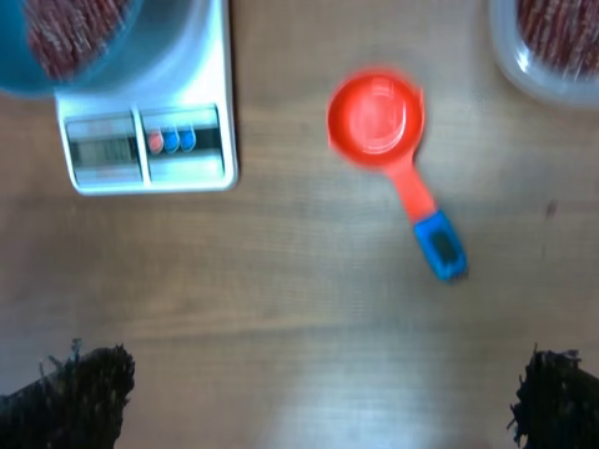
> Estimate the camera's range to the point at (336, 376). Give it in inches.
12.5 inches.
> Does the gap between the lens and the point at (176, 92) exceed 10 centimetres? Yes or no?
Yes.
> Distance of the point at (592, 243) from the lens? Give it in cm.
25.3 centimetres.
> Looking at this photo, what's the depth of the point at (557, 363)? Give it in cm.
8.2 centimetres.
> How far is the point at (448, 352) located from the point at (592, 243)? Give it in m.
0.122 metres.
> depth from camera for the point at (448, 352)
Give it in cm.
28.8 centimetres.
